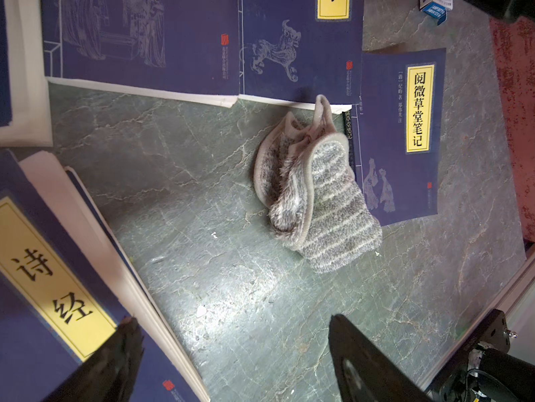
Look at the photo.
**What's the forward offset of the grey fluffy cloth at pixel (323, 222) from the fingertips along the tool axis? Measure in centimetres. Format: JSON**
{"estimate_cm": 9.5}

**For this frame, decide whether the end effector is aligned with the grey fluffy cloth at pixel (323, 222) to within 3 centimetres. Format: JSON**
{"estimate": false}

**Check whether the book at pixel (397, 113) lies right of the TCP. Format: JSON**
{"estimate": true}

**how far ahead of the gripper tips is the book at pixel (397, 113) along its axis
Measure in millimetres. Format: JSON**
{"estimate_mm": 219}

